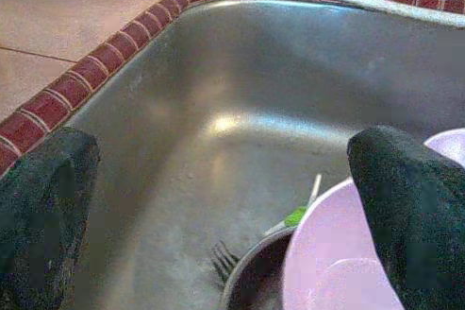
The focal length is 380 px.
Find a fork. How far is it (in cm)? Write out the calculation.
Pixel: (225, 261)
Opposite edges: (214, 269), (231, 253)
Apparent size = √((231 − 214)² + (269 − 253)²) = 23 px
Real size ≈ 1.7 cm
Distance = focal length × real size / apparent size = 380 × 1.7 / 23 = 28.1 cm
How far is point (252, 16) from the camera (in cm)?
34.2
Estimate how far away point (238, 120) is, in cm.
37.1
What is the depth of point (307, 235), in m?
0.193
